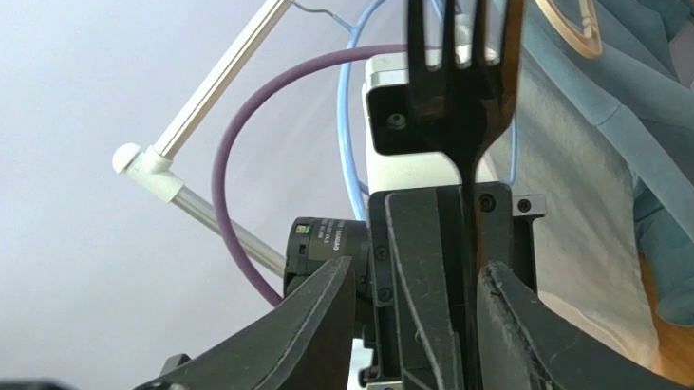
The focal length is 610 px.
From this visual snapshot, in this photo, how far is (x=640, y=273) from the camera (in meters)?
0.674

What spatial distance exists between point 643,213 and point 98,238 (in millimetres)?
702

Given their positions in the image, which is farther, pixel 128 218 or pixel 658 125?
pixel 128 218

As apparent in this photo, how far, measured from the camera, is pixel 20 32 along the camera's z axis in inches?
29.35

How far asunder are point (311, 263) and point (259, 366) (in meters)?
0.255

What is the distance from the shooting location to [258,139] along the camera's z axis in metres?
0.814

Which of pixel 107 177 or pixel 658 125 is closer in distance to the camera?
pixel 658 125

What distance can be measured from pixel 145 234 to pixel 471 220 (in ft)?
2.139

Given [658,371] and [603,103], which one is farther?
[658,371]

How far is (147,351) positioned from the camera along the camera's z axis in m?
0.859

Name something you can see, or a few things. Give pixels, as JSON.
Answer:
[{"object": "fork", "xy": [465, 102]}]

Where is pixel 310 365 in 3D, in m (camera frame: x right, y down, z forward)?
(-0.005, 0.027, 0.097)

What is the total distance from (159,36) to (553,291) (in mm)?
546

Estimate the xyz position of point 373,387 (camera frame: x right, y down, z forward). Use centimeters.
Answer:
(1.2, 8.5, 26.9)

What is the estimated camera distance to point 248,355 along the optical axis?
0.090 m

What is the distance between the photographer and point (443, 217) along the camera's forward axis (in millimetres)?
252

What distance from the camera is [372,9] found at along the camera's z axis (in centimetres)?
77.3

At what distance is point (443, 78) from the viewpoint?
0.245 m
